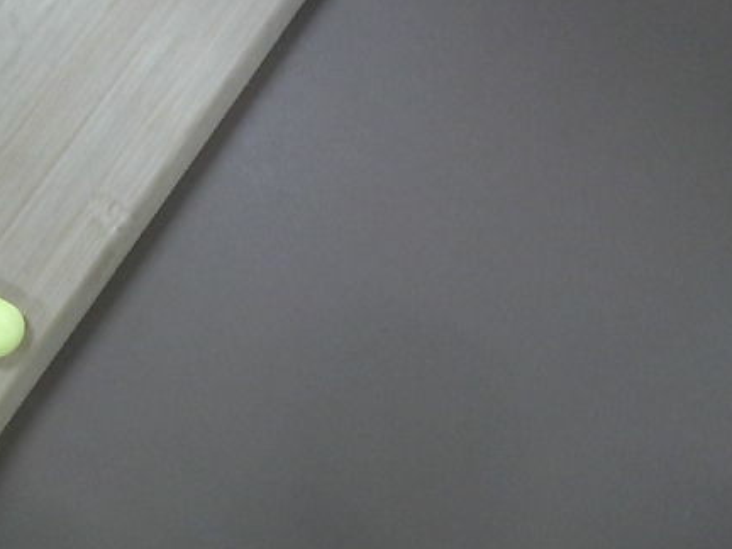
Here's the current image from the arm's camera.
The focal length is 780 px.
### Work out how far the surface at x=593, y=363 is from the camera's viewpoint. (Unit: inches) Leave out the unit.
11.7

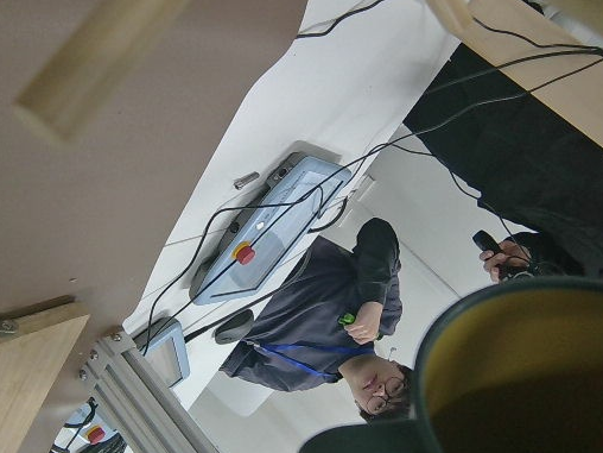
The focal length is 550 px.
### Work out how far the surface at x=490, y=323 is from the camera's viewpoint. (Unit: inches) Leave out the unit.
6.1

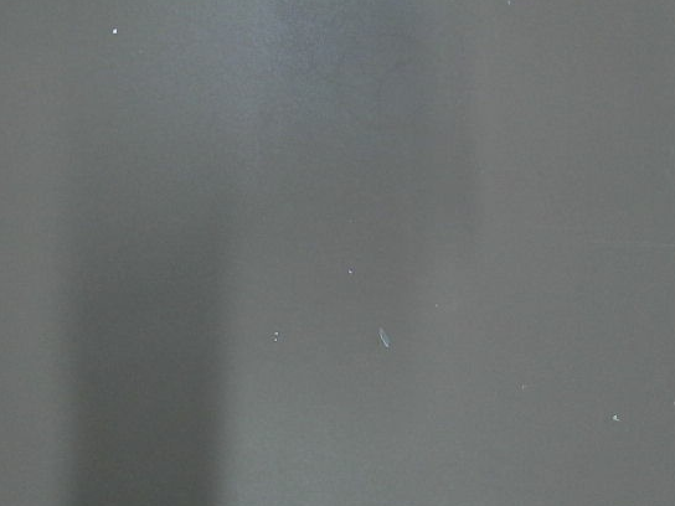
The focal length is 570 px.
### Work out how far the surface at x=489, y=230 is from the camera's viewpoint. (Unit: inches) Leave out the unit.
15.4

